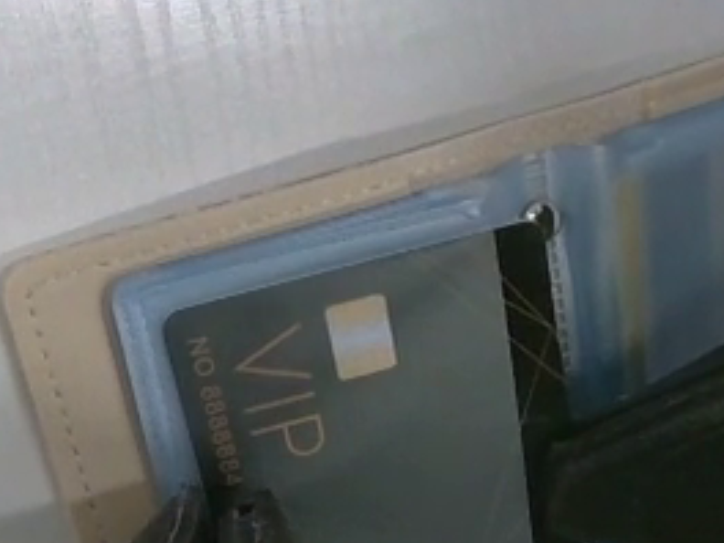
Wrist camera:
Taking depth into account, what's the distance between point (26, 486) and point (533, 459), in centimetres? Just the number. 7.7
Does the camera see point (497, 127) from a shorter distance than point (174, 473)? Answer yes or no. No
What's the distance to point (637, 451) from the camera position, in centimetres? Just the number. 15.1
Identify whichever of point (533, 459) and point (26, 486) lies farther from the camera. point (533, 459)
